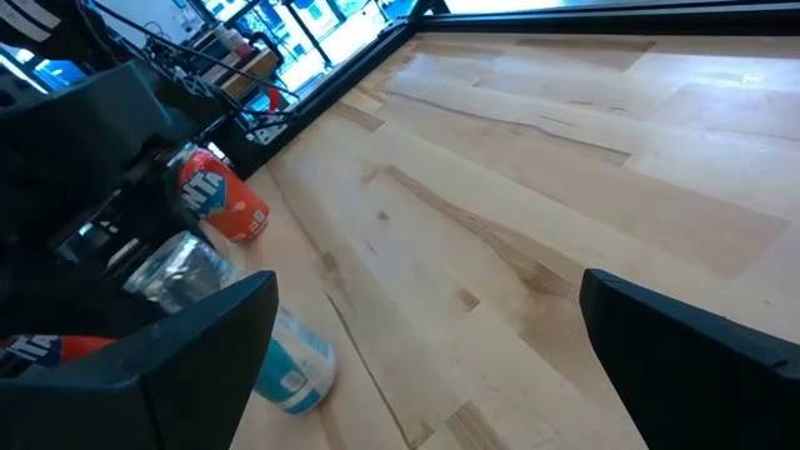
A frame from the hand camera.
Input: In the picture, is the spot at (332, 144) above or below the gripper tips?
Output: Above.
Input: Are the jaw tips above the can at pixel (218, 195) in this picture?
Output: No.
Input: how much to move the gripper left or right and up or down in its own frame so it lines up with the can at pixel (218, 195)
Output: 21.9 cm left and 7.9 cm down.
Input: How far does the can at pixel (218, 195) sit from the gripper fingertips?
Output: About 43.0 cm.
